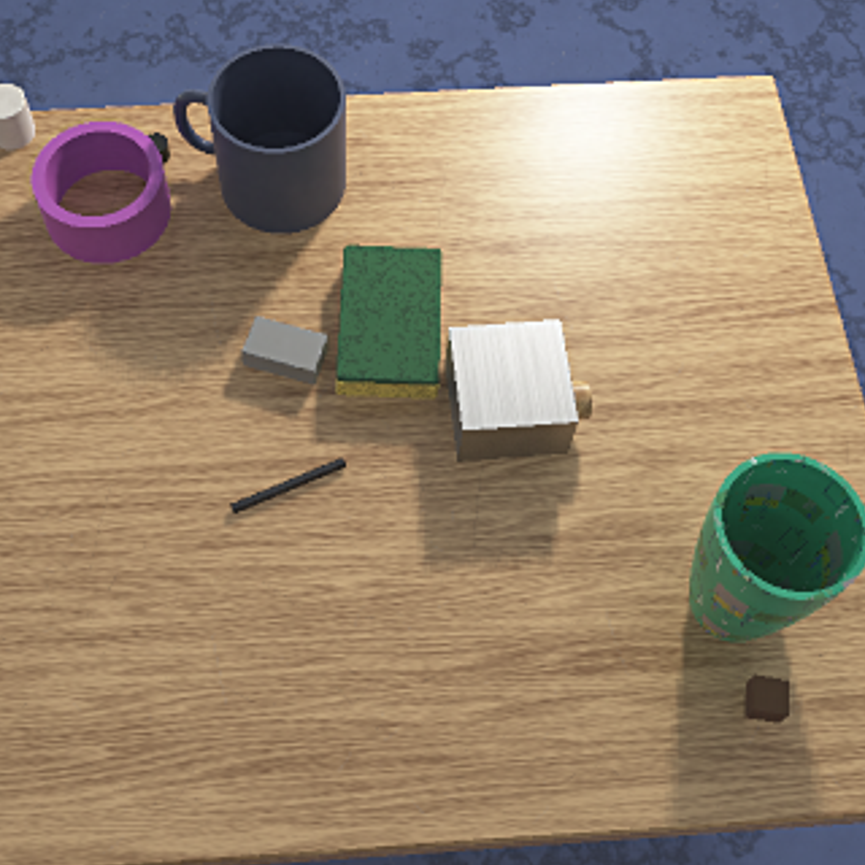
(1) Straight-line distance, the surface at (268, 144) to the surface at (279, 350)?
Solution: ~0.191 metres.
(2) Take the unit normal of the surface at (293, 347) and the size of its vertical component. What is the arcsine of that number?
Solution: ~90°.
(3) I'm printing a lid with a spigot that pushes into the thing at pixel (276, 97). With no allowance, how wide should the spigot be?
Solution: ~0.090 metres.
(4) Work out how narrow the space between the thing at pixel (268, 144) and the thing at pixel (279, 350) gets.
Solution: ~0.082 metres.
